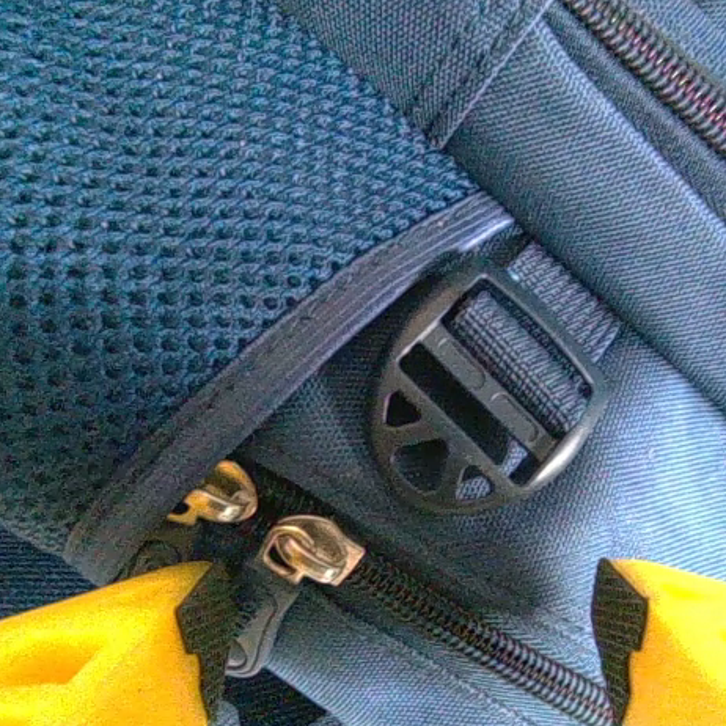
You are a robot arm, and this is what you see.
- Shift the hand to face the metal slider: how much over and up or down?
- 0.016 m left and 0.007 m up.
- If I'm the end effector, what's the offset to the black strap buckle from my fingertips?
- I'd say 0.010 m right, 0.026 m up and 0.011 m forward.
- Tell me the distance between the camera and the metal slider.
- Looks like 0.091 m.
